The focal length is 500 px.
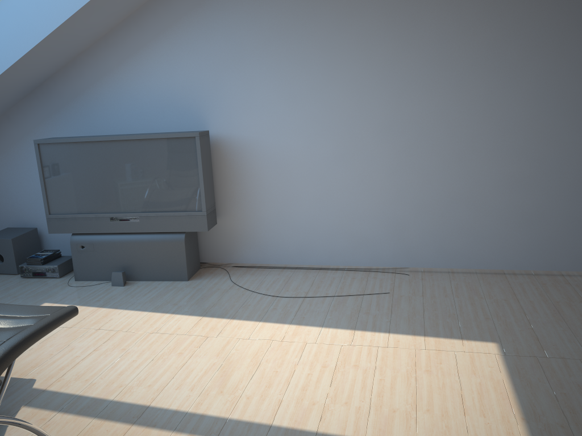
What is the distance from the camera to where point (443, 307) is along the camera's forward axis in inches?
159

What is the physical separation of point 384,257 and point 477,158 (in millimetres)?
1271

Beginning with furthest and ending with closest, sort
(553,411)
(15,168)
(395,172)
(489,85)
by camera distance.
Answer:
1. (15,168)
2. (395,172)
3. (489,85)
4. (553,411)

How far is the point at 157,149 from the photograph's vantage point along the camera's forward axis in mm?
4779

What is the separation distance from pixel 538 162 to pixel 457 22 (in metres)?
1.40

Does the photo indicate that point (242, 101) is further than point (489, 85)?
Yes

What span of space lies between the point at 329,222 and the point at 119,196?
208 cm

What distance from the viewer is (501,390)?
2.88 metres

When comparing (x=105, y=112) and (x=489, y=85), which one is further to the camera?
(x=105, y=112)

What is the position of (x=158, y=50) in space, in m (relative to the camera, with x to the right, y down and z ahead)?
(-1.31, -1.66, 5.00)

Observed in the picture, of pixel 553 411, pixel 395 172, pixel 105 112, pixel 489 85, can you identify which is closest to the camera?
pixel 553 411

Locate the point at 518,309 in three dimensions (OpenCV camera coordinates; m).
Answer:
(1.78, 0.72, 3.93)

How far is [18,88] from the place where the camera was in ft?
17.0

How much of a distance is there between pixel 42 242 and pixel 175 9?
3068 millimetres

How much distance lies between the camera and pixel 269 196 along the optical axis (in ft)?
16.7

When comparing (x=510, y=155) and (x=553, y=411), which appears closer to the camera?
(x=553, y=411)

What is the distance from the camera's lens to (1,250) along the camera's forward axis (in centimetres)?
543

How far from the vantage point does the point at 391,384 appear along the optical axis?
9.85 feet

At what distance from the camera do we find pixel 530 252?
4627 mm

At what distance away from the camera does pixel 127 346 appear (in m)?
3.67

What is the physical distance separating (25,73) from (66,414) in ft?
11.6

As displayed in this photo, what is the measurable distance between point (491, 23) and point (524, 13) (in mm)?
267

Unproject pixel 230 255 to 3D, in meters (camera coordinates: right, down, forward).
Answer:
(-0.64, 0.40, 5.34)
